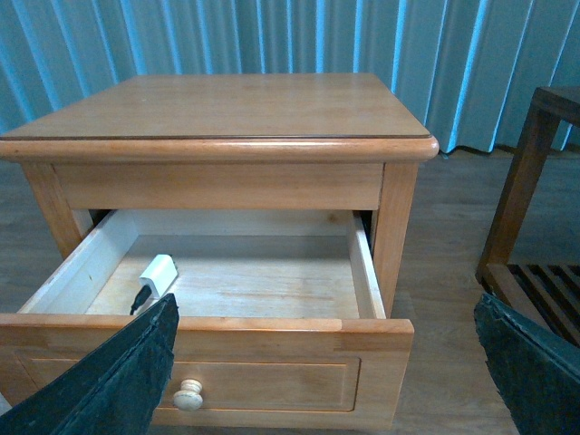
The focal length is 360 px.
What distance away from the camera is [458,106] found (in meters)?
1.493

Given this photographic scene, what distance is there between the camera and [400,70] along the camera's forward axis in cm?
143.6

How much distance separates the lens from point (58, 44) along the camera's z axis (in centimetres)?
139.9

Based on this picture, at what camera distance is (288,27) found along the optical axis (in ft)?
4.470

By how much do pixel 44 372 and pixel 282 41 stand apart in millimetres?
1374

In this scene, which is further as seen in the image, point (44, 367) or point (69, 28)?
point (69, 28)

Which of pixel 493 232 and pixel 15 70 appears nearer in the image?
pixel 493 232

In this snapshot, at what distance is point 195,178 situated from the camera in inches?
16.05

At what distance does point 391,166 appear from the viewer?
0.392m

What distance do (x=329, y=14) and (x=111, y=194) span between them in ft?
4.038

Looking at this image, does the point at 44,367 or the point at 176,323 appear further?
the point at 44,367

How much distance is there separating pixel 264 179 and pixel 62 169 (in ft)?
0.752

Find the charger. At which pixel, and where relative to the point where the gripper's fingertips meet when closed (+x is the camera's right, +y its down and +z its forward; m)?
[159,273], offset (-0.171, 0.041, 0.346)

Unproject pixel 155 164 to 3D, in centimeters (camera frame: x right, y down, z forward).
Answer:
(-15.0, -6.4, 39.9)

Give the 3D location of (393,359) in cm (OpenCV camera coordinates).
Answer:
(8.3, 11.1, 29.0)

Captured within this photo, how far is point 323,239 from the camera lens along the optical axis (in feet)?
1.819

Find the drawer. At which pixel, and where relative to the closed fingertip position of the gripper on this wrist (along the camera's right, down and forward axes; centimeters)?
[273,381], offset (-2.3, 11.5, 20.9)

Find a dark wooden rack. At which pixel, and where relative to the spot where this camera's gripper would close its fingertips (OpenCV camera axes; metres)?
[526, 181], offset (0.482, -0.106, 0.644)

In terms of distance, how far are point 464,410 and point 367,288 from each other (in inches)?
16.49

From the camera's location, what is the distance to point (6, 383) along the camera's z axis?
32.6 cm
